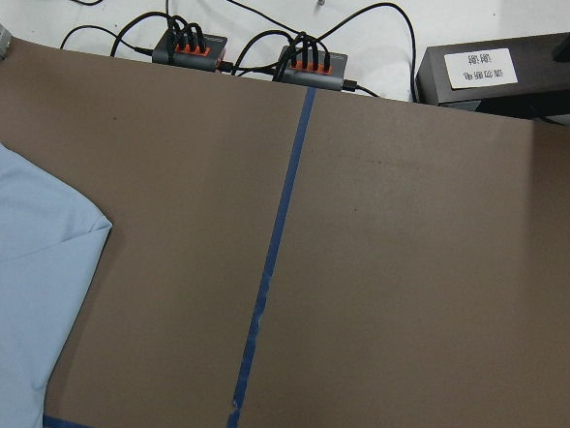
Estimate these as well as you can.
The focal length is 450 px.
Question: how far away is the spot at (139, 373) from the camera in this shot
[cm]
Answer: 43.7 cm

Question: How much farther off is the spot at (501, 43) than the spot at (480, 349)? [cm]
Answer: 12.8 cm

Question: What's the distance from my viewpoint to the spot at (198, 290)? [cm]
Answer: 45.6 cm

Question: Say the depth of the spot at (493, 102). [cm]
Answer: 54.1 cm

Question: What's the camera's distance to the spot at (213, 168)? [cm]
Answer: 49.4 cm

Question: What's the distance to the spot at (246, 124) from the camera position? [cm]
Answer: 50.6 cm

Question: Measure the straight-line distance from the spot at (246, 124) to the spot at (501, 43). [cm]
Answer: 33.5 cm

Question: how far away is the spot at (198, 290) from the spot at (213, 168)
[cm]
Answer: 13.4 cm

